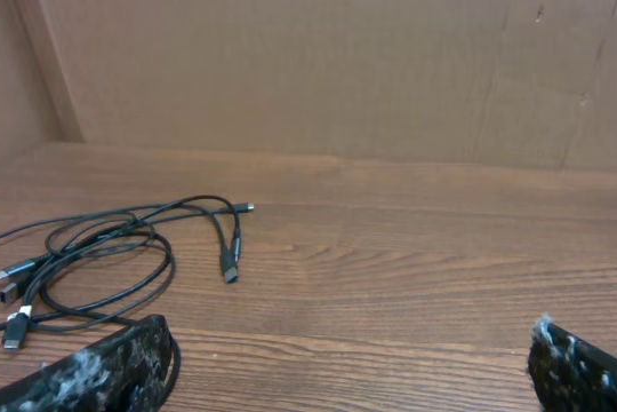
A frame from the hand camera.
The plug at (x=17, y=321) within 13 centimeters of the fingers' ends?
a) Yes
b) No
b)
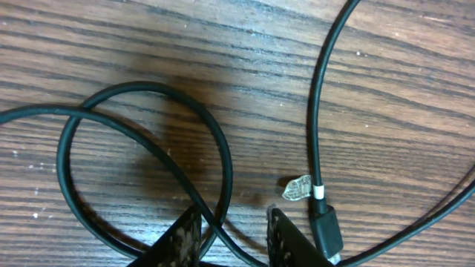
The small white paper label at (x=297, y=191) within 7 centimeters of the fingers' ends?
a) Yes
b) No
a)
